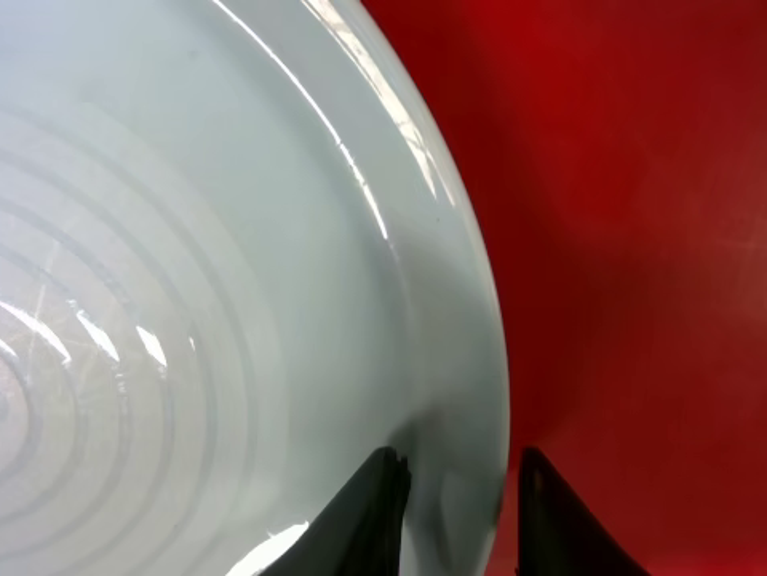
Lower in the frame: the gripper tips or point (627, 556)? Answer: point (627, 556)
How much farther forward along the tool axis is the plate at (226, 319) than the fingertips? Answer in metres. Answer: 0.006
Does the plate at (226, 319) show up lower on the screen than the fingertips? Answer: no
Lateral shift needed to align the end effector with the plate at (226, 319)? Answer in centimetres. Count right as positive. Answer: -3.9
